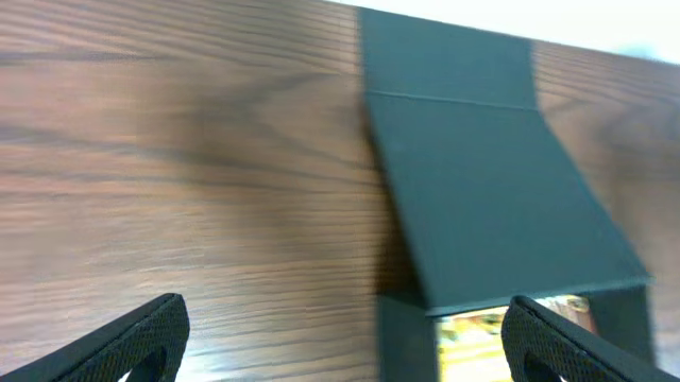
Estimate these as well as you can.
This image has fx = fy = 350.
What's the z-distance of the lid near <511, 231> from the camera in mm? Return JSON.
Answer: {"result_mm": 242}
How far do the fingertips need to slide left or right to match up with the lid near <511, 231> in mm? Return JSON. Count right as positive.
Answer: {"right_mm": 119}
